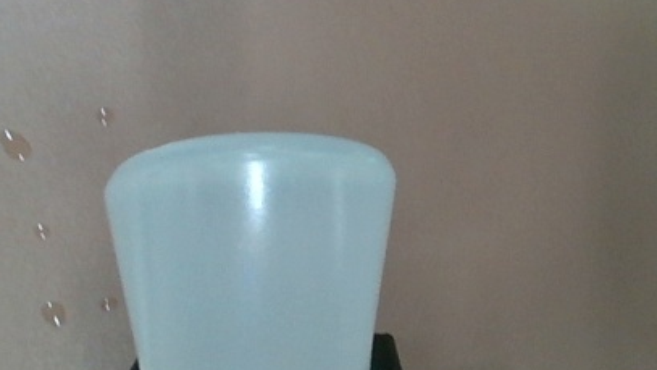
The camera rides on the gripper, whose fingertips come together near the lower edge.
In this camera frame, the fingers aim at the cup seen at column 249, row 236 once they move up.
